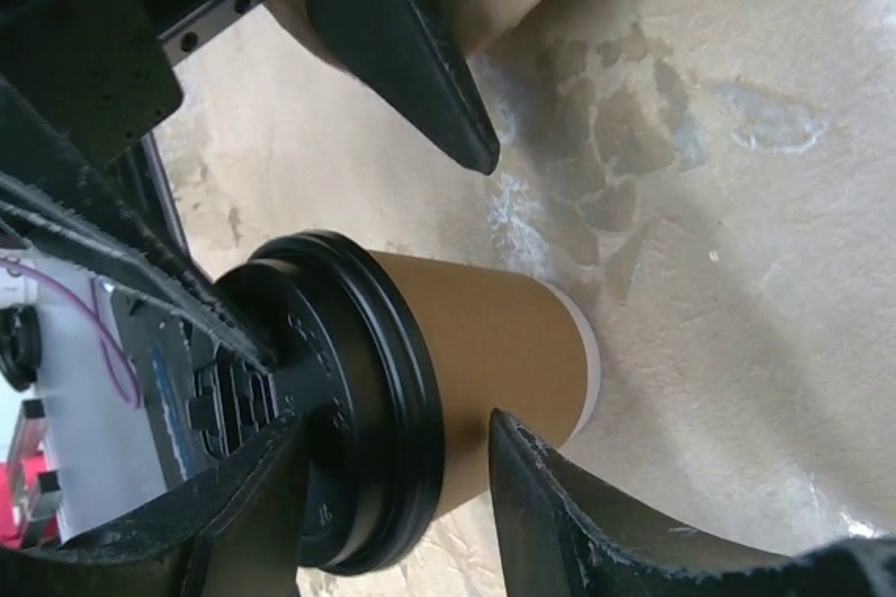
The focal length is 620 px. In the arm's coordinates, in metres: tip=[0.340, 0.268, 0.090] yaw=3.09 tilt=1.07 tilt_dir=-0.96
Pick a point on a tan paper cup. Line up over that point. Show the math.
Tan paper cup: at (511, 347)
Going straight down, the gripper lands at: (401, 423)
Offset right in the image ~ 0.008 m
Offset up in the image ~ 0.017 m
Image right, in the arm's axes = (cos(yaw), sin(yaw)) = (cos(3.09), sin(3.09)) = (-0.999, 0.052)
Image up, in the arm's axes = (-sin(yaw), cos(yaw)) = (-0.052, -0.999)
Move = offset right * image right + offset up * image up = 0.008 * (-0.999, 0.052) + 0.017 * (-0.052, -0.999) = (-0.009, -0.017) m
Target = tip + move = (0.340, 0.268) + (-0.009, -0.017) = (0.331, 0.251) m
Distance to move = sqrt((-0.009)**2 + (-0.017)**2) = 0.019 m
Lined up before the move (within 0.02 m)? 0.019 < 0.02, so yes
